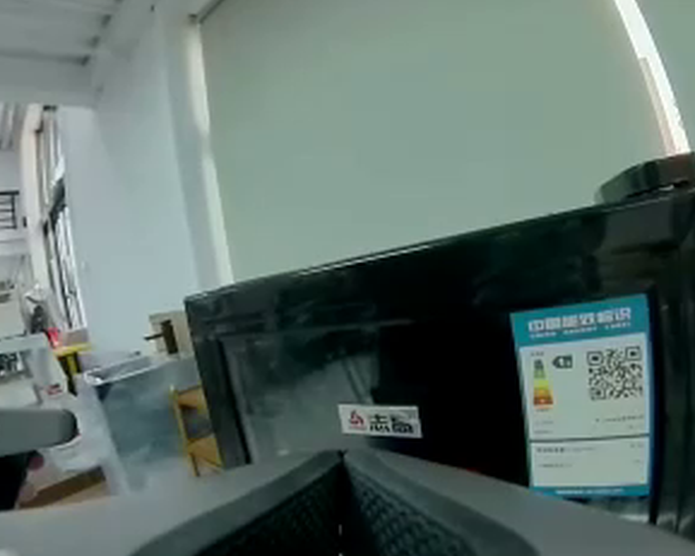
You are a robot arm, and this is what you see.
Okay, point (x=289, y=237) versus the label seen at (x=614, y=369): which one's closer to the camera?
That would be the label seen at (x=614, y=369).
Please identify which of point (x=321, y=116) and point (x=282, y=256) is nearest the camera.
That would be point (x=321, y=116).
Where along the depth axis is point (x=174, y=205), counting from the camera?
Estimated at 1.63 m.
